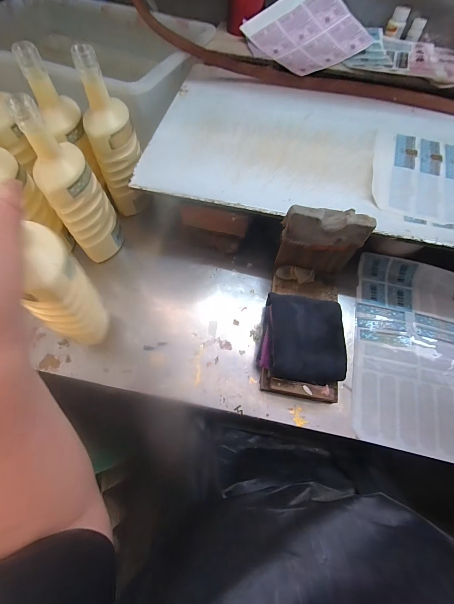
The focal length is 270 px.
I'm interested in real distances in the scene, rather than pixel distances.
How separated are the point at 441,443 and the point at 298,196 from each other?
0.429m

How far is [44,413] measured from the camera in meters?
0.242

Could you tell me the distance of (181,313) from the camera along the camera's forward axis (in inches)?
18.93

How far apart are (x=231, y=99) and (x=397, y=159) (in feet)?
1.106

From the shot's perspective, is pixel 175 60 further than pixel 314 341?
Yes

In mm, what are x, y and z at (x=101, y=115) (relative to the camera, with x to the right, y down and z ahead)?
(-192, -287, 421)

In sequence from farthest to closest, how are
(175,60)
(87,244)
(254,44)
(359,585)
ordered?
(254,44) → (175,60) → (87,244) → (359,585)

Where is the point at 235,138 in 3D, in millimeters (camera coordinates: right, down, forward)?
(16, -303, 507)

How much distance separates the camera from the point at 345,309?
0.488m

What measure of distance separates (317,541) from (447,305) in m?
0.466

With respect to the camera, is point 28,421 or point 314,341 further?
point 314,341

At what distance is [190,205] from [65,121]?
23.2 cm

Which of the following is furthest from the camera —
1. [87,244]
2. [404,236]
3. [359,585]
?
[87,244]

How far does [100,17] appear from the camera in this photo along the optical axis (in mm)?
681

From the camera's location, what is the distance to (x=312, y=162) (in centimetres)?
48.0

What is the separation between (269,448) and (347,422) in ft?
0.412

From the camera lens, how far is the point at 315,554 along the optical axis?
21.5cm

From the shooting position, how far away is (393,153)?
48.2cm

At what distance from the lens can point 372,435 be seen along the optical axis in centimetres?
40.6

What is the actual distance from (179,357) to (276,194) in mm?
308

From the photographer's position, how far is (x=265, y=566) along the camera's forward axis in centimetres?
20.5

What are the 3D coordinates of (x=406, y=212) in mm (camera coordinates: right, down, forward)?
(275, -137, 420)

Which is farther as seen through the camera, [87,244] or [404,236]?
[87,244]
